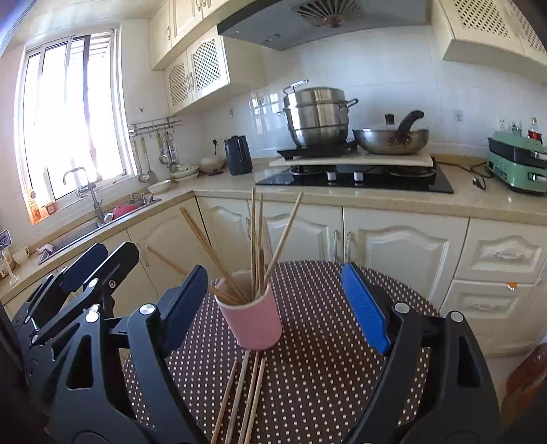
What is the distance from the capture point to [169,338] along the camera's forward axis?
0.061m

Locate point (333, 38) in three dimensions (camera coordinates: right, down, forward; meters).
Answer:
(0.323, -0.959, 0.854)

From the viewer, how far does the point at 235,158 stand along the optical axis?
3.930ft

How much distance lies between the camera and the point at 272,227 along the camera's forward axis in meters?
0.861

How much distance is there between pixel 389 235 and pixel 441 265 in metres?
0.212

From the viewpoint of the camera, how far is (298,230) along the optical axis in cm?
78.4

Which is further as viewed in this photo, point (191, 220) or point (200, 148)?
point (200, 148)

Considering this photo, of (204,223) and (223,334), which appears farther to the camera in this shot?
(204,223)

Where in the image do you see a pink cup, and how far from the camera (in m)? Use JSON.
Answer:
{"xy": [251, 319], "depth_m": 0.257}

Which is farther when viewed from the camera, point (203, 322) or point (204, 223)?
point (204, 223)

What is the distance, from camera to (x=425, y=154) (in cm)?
61.1

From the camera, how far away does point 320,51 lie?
3.065 ft

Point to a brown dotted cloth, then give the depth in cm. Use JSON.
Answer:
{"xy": [324, 341], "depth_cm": 28.1}

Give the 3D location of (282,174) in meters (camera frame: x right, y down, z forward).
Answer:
(0.034, -0.172, 1.004)

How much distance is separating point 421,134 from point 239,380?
2.699ft

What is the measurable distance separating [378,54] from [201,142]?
1.520 meters

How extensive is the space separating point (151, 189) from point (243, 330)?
127.2 centimetres

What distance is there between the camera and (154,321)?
64 millimetres

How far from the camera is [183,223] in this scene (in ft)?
3.513
